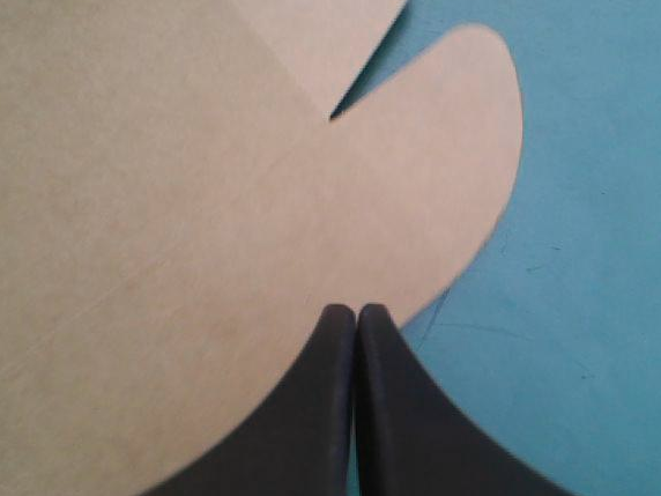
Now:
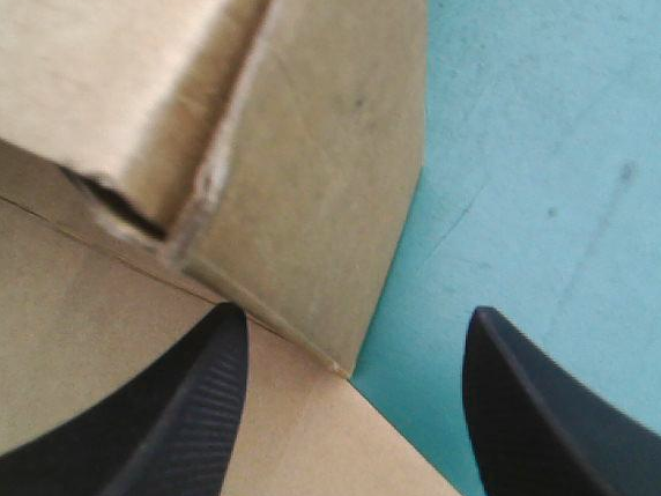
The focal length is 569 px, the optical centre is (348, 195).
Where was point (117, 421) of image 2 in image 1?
on the gripper
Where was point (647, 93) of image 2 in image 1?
out of view
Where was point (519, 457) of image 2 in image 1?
on the gripper
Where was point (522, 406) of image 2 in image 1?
on the gripper
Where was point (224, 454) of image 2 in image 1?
on the gripper
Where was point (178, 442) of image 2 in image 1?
on the gripper
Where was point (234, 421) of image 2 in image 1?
on the gripper
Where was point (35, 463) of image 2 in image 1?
on the gripper
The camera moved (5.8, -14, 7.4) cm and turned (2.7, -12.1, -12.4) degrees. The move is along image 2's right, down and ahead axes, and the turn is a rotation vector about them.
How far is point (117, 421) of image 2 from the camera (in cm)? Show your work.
Match in image 1: it moves with the camera, so can't triangulate
Estimated depth ≈ 7.5 cm
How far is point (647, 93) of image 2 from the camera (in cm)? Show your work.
Match in image 1: out of view, so can't triangulate
Estimated depth ≈ 26.8 cm
